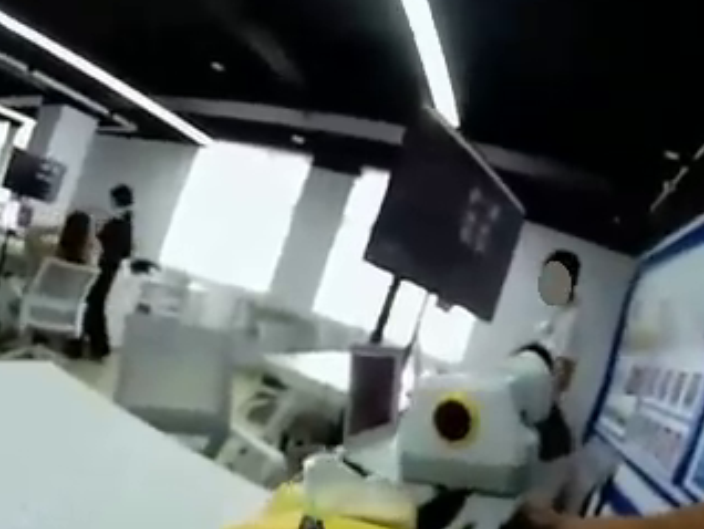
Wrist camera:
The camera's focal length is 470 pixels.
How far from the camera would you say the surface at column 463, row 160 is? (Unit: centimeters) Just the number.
101.4

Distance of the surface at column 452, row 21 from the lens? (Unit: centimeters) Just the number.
244.3

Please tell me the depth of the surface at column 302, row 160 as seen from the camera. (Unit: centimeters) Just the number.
541.2

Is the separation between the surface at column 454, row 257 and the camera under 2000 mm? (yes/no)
Yes.

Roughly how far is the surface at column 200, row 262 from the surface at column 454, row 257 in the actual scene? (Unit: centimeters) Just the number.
482.6

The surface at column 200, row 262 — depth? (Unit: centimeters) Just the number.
544.4

